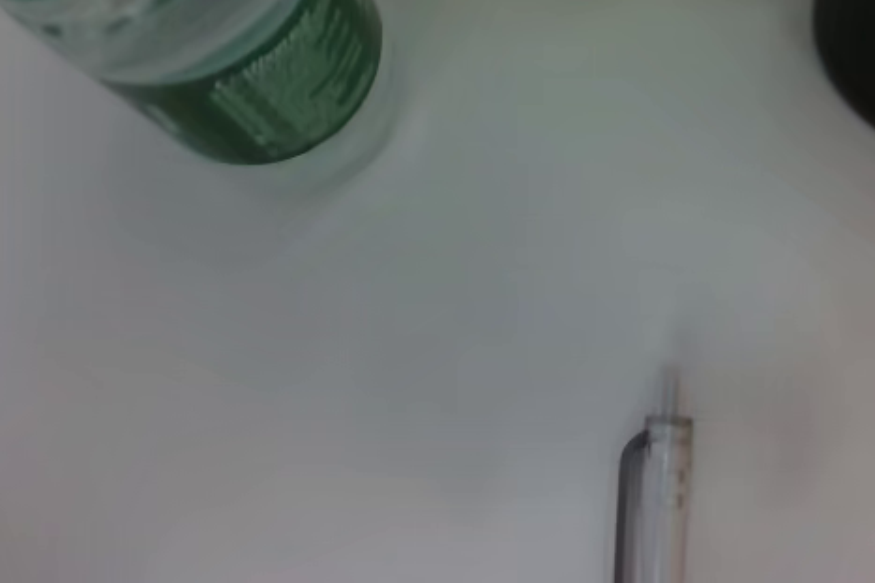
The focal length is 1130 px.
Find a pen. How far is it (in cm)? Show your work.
Pixel: (652, 497)
Edges: (618, 474), (693, 479)
Apparent span = sqrt((693 - 618)**2 + (479 - 474)**2) = 75 px
Physical span ~ 1.7 cm
Depth = focal length * physical span / apparent span = 1130 * 1.7 / 75 = 25.6 cm
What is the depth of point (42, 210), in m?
0.30
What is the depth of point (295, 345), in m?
0.28
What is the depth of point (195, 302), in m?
0.29
